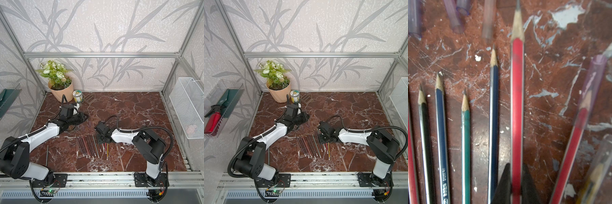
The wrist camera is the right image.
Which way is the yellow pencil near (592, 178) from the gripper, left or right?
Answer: For the yellow pencil near (592, 178), it's right.
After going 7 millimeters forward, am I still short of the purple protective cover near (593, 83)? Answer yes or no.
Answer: yes
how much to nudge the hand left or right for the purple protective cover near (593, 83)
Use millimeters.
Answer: For the purple protective cover near (593, 83): 56 millimeters to the right.
